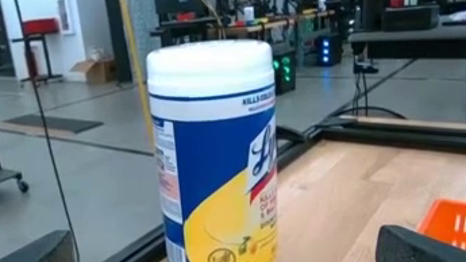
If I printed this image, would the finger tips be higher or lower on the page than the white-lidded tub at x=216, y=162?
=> lower
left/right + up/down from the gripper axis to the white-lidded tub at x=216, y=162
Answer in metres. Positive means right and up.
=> [0.015, -0.054]
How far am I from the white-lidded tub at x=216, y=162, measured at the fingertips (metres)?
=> 0.220
